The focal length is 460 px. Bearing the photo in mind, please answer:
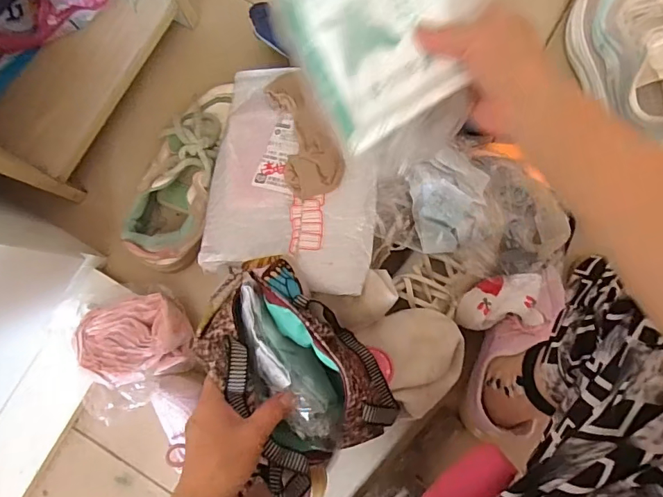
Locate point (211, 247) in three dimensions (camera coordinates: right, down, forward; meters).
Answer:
(-0.126, -0.001, 0.488)

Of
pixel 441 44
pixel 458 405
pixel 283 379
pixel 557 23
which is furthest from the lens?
pixel 557 23

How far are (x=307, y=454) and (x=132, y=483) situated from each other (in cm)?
31.2

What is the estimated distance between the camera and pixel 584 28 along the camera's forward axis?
0.585m

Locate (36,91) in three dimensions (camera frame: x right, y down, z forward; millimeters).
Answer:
(-376, -200, 594)

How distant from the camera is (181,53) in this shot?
643mm

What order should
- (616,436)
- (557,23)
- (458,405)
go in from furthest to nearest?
(557,23) → (458,405) → (616,436)

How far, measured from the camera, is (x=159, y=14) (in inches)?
23.20

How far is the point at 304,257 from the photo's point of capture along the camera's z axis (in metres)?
0.460

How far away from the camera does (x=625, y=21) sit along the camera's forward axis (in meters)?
0.538

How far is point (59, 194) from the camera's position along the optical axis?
0.572 meters

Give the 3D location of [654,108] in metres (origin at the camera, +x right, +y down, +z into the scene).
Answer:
(0.391, -0.169, 0.559)

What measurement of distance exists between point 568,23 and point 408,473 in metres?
0.600

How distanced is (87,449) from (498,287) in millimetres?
533

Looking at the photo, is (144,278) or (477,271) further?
(144,278)

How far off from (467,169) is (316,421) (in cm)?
31.1

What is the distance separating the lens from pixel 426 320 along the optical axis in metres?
0.444

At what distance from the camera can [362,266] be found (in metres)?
0.455

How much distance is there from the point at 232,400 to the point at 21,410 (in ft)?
1.273

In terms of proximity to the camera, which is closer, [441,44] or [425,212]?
[441,44]

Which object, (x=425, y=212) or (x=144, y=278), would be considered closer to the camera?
(x=425, y=212)

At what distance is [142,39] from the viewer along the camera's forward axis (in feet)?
1.942

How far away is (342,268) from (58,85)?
17.64 inches
